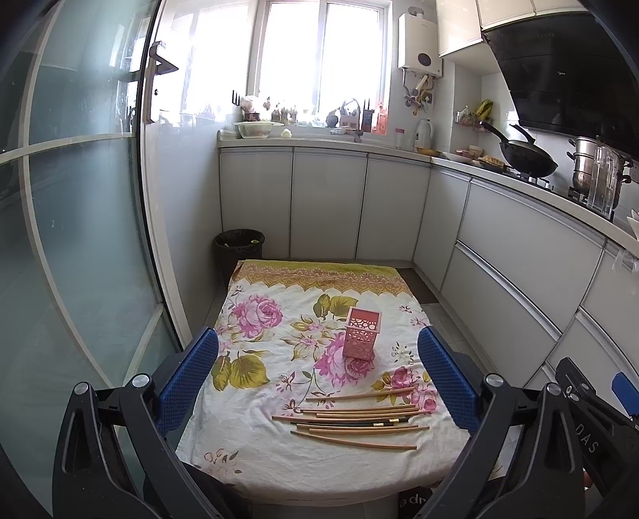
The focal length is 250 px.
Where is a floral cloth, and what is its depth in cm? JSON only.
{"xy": [280, 458], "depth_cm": 31.9}
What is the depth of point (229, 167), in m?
1.194
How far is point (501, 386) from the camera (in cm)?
6.0
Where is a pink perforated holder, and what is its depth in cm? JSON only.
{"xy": [360, 333], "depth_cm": 52.2}
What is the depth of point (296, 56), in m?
1.449
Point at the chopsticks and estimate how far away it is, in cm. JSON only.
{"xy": [354, 420], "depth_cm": 40.2}
